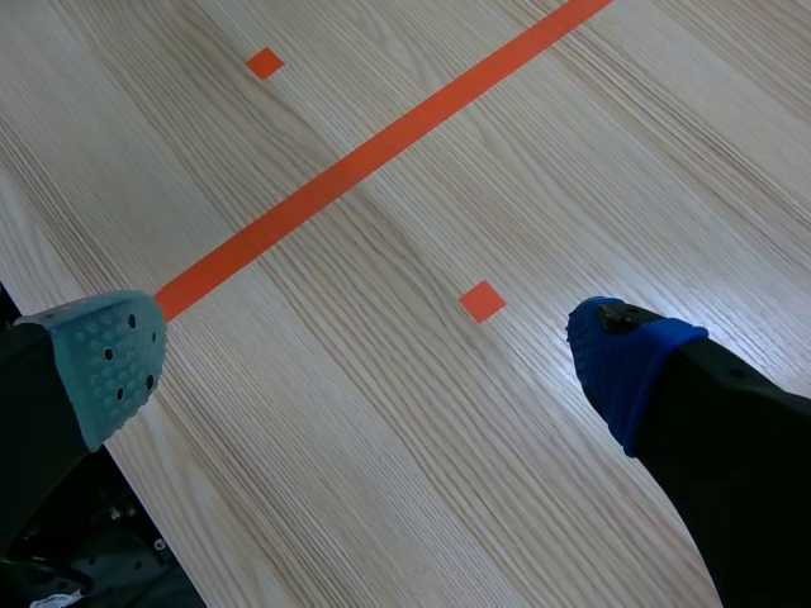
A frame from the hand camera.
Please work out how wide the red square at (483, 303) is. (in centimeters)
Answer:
1.9 centimeters
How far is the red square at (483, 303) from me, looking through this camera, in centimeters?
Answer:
28.5 centimeters
